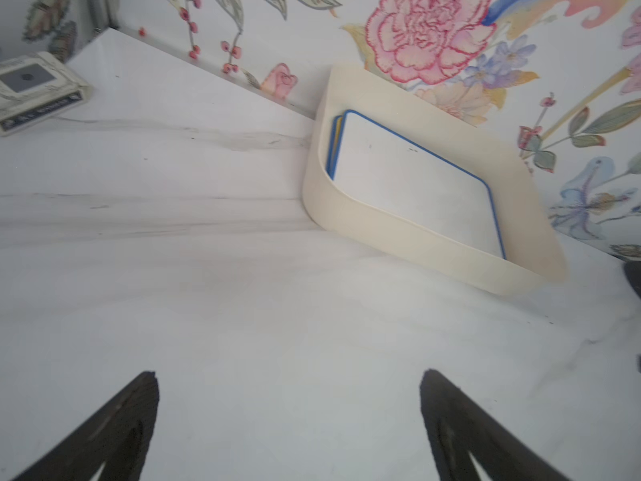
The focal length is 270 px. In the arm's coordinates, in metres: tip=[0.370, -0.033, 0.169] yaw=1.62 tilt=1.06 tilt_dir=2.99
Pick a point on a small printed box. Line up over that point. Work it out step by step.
Small printed box: pixel (21, 91)
Spot straight below the gripper: (229, 403)
Error right in the image ≈ -0.243 m
Error up in the image ≈ 0.256 m
Image right, in the arm's axes = (cos(yaw), sin(yaw)) = (cos(1.62), sin(1.62)) = (-0.049, 0.999)
Image up, in the arm's axes = (-sin(yaw), cos(yaw)) = (-0.999, -0.049)
Move = error right × image right + error up × image up = -0.243 × (-0.049, 0.999) + 0.256 × (-0.999, -0.049) = (-0.244, -0.255) m
New position = tip + move = (0.370, -0.033) + (-0.244, -0.255) = (0.126, -0.288) m
Length of the move = √((-0.244)² + (-0.255)²) = 0.353 m
Lined up before moving (within 0.02 m)? 0.353 ≥ 0.02, so no
